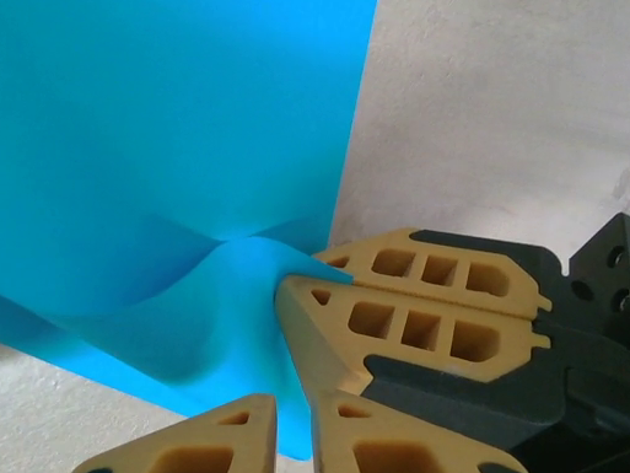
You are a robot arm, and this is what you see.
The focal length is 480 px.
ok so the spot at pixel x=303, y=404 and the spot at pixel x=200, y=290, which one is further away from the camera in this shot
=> spot at pixel x=303, y=404
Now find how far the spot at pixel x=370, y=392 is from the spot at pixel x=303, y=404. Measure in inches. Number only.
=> 1.8
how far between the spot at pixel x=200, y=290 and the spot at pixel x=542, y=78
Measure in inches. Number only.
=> 6.8
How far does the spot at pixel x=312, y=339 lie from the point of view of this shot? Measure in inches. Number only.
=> 4.6
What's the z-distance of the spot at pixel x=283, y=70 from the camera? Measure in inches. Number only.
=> 4.3
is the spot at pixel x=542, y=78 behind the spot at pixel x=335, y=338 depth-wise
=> Yes.
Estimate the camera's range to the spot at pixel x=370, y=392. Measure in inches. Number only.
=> 4.1
